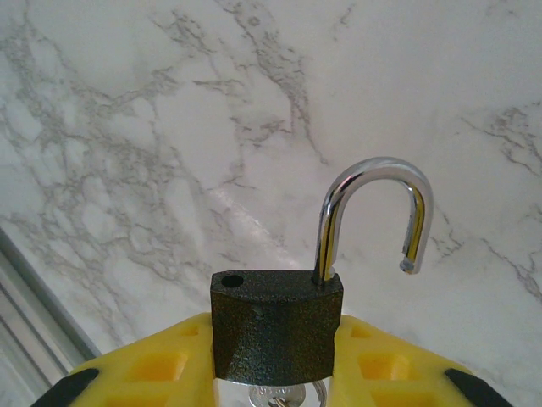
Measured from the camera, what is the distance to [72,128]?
211 mm

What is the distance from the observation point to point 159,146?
18.4 cm

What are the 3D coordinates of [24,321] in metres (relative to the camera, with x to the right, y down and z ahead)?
(-0.204, 0.096, 0.274)

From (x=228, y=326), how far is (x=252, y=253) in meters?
0.090

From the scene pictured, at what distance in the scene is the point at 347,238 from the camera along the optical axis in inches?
5.82

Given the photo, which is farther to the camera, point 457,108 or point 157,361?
point 457,108

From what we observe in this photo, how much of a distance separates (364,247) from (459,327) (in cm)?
4.9

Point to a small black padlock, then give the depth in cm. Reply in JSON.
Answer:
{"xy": [276, 326], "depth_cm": 7.7}

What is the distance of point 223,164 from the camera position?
0.168 m

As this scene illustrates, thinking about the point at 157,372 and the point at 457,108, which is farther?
the point at 457,108

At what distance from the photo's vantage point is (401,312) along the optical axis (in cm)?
14.3

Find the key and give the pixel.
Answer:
(284, 396)

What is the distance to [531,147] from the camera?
0.377 feet

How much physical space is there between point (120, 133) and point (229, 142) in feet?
0.245

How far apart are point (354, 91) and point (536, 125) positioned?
0.064 meters

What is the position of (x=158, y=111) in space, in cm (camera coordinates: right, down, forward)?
(-6.1, -5.1, 18.0)

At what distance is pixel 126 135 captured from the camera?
0.192 m

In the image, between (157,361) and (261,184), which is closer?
(157,361)

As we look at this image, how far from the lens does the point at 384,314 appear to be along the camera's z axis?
146mm
